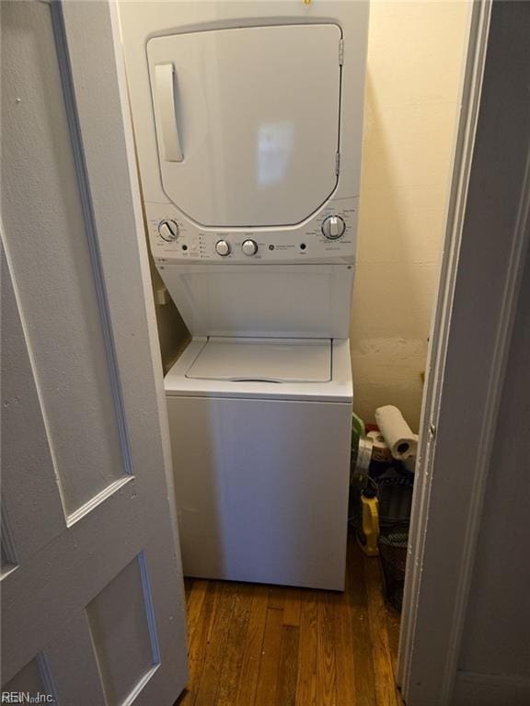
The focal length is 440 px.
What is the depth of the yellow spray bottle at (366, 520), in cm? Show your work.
Endpoints: (368, 485), (368, 556)
Actual size ≈ 27.6 cm
Size in the image = 556 − 485 = 71 px
Depth = focal length × actual size ÷ size in the image = 440 × 27.6 ÷ 71 = 171.0 cm
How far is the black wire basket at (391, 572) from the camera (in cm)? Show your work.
Endpoints: (403, 521), (395, 609)
Actual size ≈ 31.4 cm
Size in the image = √((403 − 395)² + (609 − 521)²) = 88 px
Depth = focal length × actual size ÷ size in the image = 440 × 31.4 ÷ 88 = 157.0 cm
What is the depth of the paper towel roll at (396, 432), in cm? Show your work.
Endpoints: (382, 406), (412, 458)
Actual size ≈ 23.0 cm
Size in the image = √((412 − 382)² + (458 − 406)²) = 60 px
Depth = focal length × actual size ÷ size in the image = 440 × 23.0 ÷ 60 = 168.7 cm
